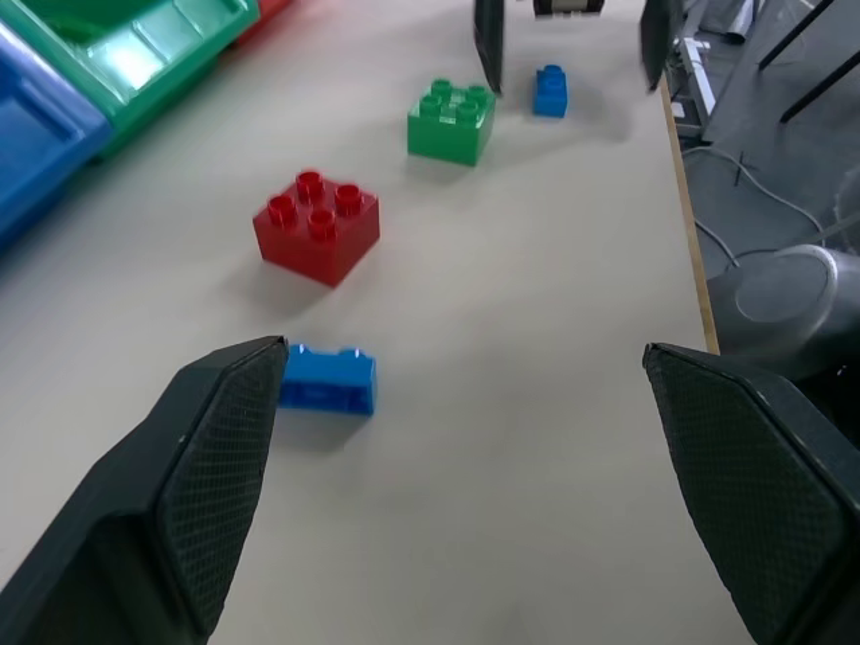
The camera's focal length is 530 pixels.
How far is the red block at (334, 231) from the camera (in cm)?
18.1
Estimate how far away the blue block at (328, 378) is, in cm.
15.1
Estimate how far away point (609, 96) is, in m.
0.265
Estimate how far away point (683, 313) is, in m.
0.168
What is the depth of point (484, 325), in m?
0.166
